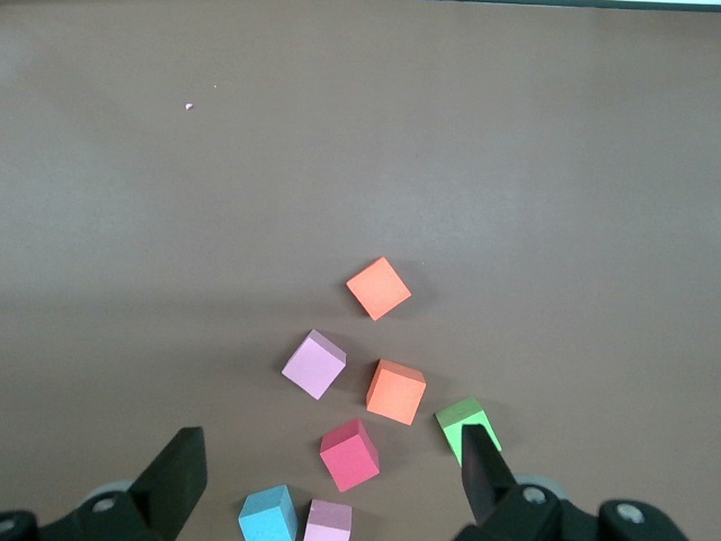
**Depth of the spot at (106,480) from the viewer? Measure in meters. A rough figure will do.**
0.64 meters

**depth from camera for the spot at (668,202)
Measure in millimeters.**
601 millimeters

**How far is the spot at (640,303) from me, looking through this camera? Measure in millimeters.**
610 millimeters

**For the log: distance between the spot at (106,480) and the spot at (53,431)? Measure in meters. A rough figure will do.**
0.11 meters

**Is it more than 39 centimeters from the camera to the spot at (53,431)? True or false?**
True

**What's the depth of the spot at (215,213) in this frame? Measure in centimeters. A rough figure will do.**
61 centimeters

